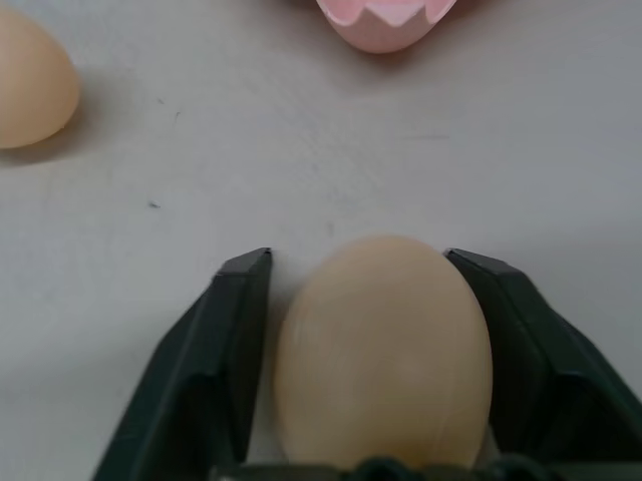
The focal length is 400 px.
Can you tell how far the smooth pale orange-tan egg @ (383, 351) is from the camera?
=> around 0.068 meters
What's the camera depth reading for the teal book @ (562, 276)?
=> teal book not visible
